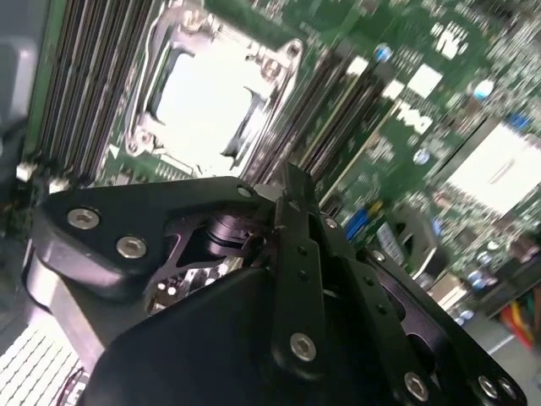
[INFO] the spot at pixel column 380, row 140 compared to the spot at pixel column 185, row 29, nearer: spot at pixel column 185, row 29
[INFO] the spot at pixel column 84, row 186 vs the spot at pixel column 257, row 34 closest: spot at pixel column 257, row 34
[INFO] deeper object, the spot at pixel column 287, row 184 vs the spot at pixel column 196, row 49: spot at pixel column 196, row 49
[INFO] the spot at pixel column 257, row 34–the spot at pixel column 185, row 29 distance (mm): 35
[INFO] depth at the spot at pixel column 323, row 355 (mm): 65
